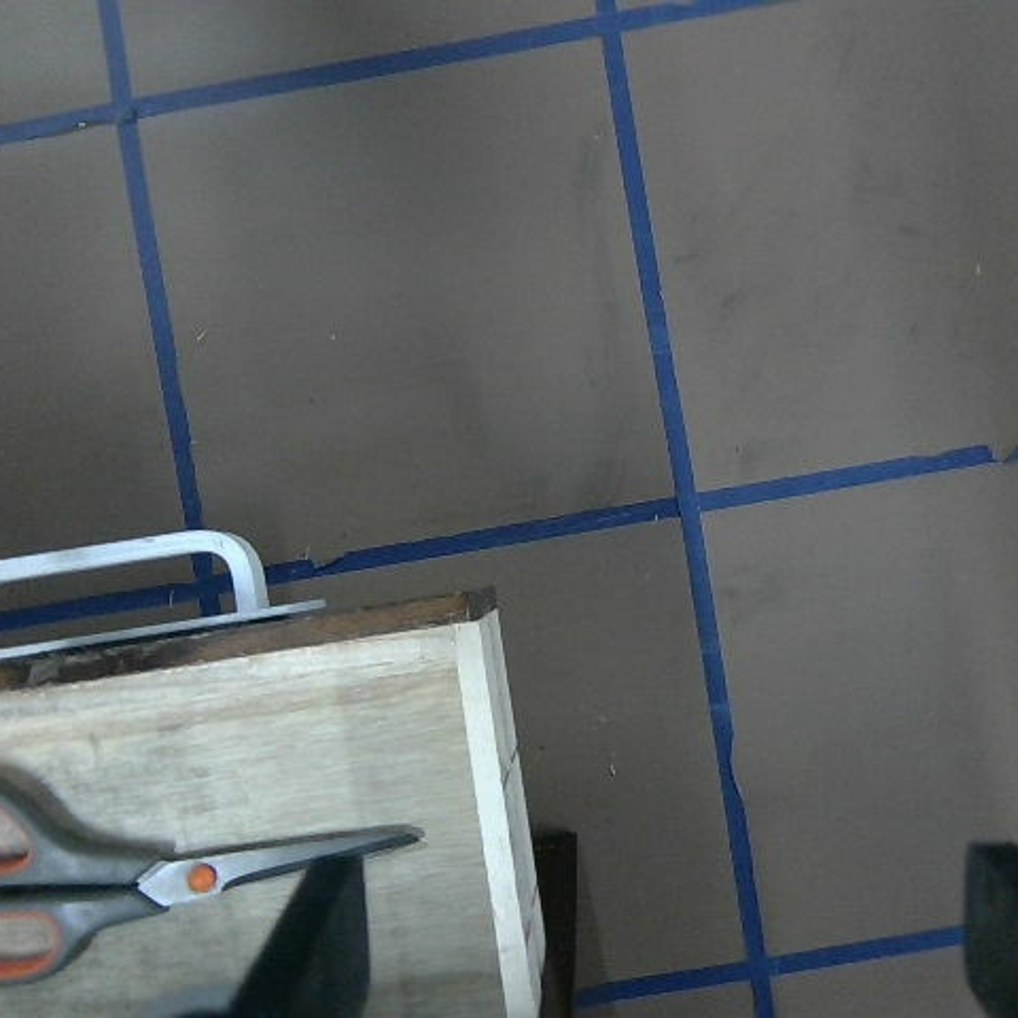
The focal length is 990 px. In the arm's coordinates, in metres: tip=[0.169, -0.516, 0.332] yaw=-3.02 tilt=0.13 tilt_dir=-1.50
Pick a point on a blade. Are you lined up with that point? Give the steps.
Blade: at (172, 881)
Going straight down, the gripper lands at: (612, 645)
Offset right in the picture ≈ -0.169 m
Offset up in the picture ≈ -0.072 m
Picture right, in the arm's axes = (cos(yaw), sin(yaw)) = (cos(-3.02), sin(-3.02)) = (-0.993, -0.121)
Picture up, in the arm's axes = (-sin(yaw), cos(yaw)) = (0.121, -0.993)
Move = offset right × picture right + offset up × picture up = -0.169 × (-0.993, -0.121) + (-0.072) × (0.121, -0.993) = (0.159, 0.092) m
Goal = tip + move = (0.169, -0.516) + (0.159, 0.092) = (0.328, -0.424) m
Length of the move = √(0.159² + 0.092²) = 0.184 m
Lined up (within 0.02 m)? 0.184 ≥ 0.02, so no
